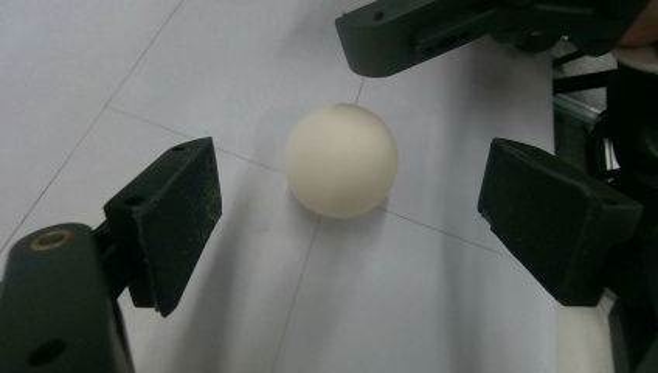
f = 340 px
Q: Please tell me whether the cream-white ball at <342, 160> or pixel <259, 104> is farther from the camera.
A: Pixel <259, 104>
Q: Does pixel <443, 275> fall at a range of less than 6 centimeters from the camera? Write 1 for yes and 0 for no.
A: 0
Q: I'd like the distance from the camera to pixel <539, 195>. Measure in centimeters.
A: ~8.2 centimeters
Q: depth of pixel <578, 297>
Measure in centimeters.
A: ~7.6 centimeters
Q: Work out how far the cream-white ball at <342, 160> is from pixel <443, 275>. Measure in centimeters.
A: ~6.8 centimeters
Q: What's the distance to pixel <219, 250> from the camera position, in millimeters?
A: ~120 millimeters
